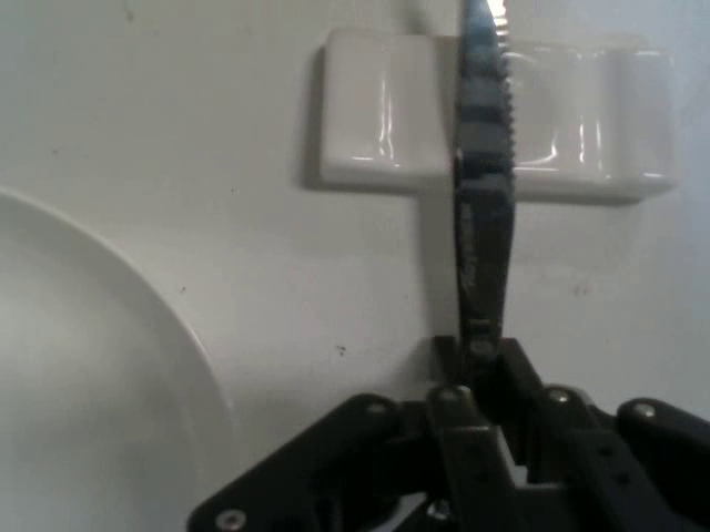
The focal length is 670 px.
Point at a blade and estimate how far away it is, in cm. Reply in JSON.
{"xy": [484, 204], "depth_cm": 17.4}
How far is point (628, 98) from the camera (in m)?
0.193
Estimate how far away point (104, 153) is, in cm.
19.4
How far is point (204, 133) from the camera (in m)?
0.197
